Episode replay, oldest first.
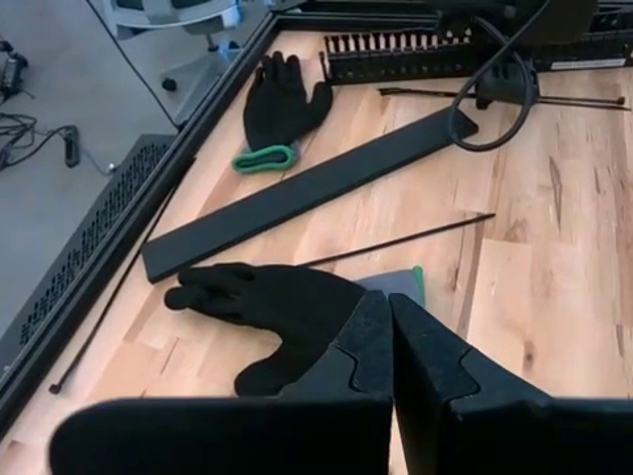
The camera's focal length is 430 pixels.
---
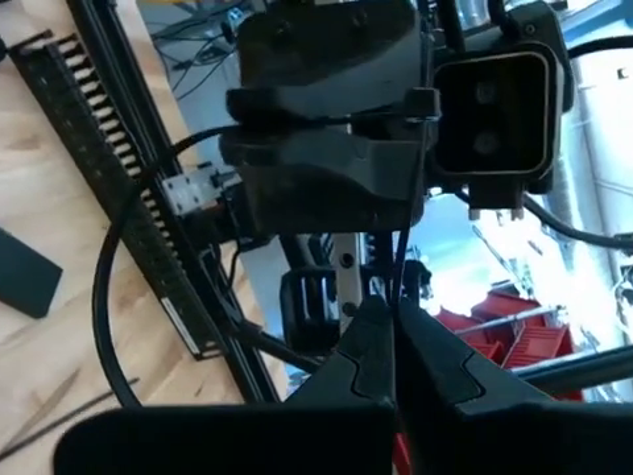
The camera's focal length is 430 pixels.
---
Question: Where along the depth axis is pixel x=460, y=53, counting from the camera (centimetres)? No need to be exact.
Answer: 15 cm

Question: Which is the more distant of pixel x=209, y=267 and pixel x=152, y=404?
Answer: pixel x=209, y=267

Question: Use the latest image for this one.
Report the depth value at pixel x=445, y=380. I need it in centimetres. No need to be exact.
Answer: 6 cm

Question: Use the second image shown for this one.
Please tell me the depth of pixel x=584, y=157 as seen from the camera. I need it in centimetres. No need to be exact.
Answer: 348 cm

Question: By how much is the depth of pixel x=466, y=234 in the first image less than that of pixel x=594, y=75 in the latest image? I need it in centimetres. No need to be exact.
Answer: 285 cm

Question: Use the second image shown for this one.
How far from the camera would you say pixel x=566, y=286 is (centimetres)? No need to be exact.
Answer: 353 cm

